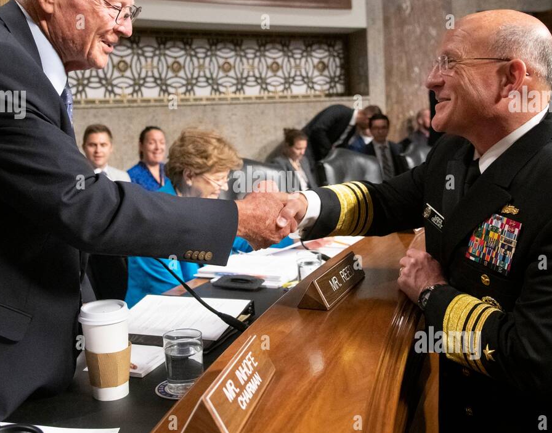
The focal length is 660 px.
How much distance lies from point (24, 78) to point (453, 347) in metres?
1.06

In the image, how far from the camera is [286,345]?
1.34m

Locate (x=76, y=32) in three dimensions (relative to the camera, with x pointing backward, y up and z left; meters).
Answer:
(-1.45, 0.40, 0.44)

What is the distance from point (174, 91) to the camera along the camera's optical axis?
25.7 ft

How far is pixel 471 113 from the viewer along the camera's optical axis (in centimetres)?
164

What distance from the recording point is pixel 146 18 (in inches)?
272

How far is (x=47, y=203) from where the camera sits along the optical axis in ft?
3.98

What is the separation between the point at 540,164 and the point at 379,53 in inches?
288

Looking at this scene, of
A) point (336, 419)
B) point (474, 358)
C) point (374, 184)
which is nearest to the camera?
point (336, 419)

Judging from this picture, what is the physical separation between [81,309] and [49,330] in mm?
72

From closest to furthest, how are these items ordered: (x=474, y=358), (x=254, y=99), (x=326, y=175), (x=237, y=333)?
(x=474, y=358) < (x=237, y=333) < (x=326, y=175) < (x=254, y=99)

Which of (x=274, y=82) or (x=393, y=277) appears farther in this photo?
(x=274, y=82)

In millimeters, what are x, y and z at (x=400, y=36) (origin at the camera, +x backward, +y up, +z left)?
(-8570, 2325, -1607)

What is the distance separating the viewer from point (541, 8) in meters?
9.01

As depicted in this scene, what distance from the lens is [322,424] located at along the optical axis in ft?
3.25

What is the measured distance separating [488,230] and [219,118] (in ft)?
21.1

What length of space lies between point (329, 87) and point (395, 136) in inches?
43.1

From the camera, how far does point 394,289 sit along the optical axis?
176 centimetres

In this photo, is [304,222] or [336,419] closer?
[336,419]

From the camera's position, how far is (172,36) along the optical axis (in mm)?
7756

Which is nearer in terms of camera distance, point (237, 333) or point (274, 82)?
point (237, 333)

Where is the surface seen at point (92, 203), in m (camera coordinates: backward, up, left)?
(-1.25, 0.03, 0.35)

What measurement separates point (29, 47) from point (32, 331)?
582 mm
